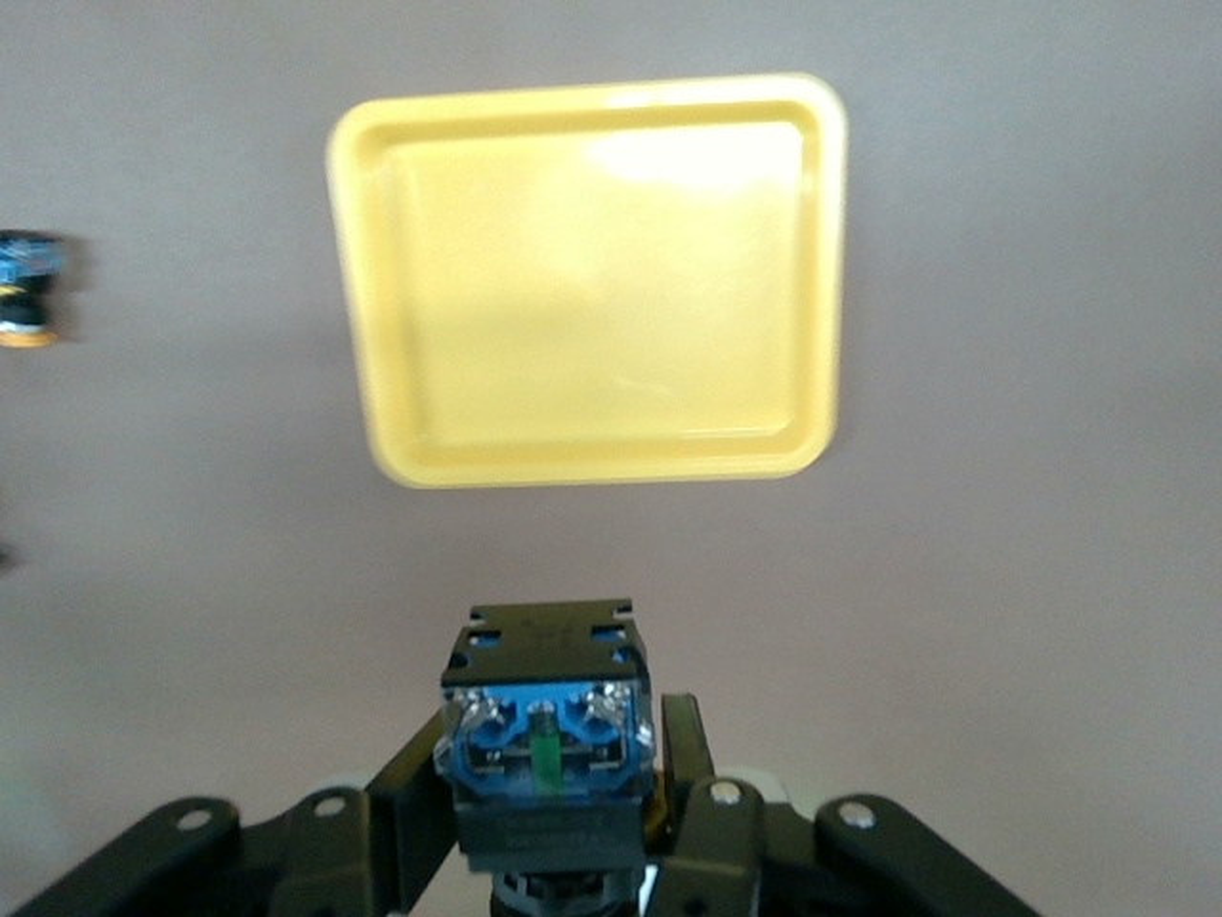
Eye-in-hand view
Determine the physical width of the yellow tray. Approximately 333 mm
depth of the yellow tray Approximately 520 mm
